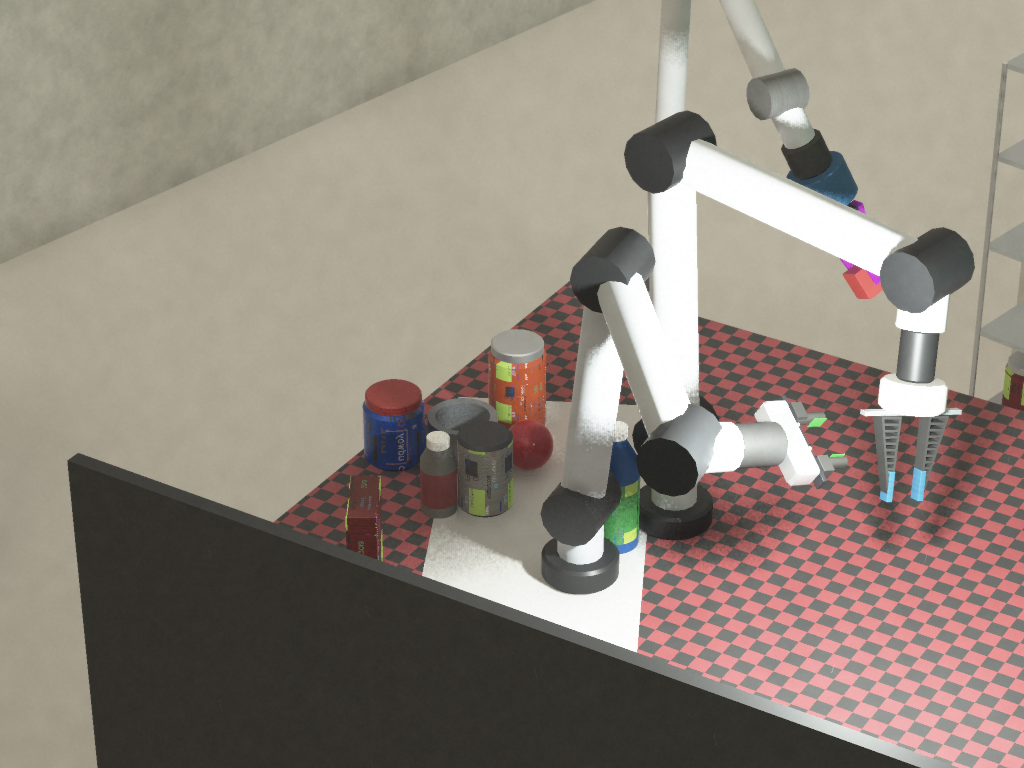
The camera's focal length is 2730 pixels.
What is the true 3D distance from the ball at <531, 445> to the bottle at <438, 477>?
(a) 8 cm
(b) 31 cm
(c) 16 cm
c
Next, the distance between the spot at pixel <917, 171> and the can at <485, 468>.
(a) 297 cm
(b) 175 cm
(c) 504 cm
a
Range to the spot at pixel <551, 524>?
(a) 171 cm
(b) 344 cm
b
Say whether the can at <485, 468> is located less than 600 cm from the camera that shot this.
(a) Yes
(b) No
a
